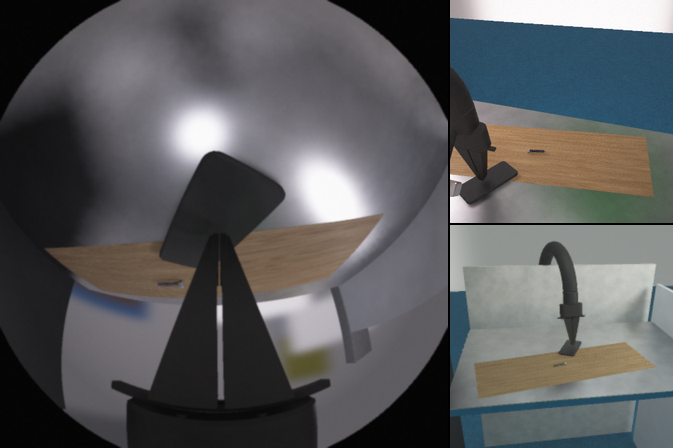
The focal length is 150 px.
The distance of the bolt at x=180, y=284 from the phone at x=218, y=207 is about seven inches.
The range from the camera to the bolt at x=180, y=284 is nine inches.
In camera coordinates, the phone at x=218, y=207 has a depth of five inches.
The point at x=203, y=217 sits five inches from the camera.
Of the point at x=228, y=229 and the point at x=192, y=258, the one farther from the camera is the point at x=192, y=258.
